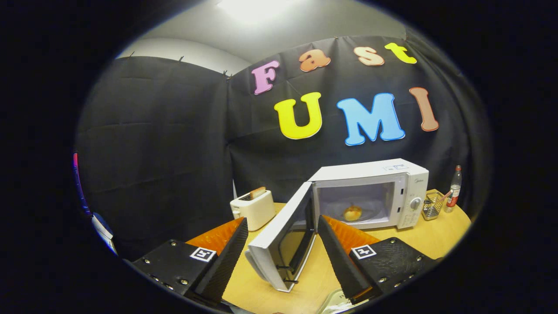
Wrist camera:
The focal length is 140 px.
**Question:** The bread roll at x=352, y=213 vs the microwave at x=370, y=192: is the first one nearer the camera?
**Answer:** Yep.

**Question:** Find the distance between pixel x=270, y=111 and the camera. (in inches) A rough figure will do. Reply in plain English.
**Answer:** That's 35 inches.

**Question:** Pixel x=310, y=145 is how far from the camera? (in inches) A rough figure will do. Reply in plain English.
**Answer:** That's 32 inches.

